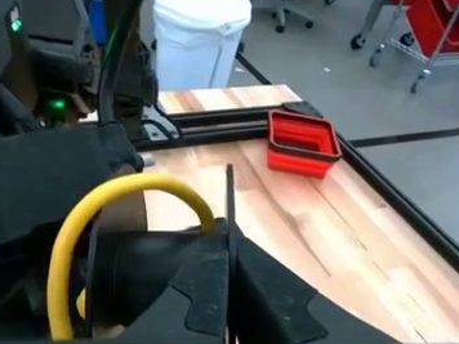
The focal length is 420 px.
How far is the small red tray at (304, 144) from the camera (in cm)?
67.7
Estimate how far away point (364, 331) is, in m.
0.06
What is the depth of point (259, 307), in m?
0.07
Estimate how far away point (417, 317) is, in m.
0.49
